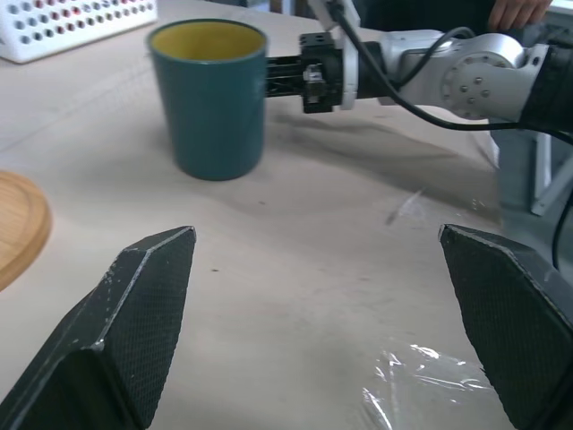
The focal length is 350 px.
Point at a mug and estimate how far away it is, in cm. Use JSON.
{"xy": [211, 99], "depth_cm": 23.1}
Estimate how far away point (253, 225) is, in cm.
23.9
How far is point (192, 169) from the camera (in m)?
0.27
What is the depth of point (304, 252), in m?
0.22
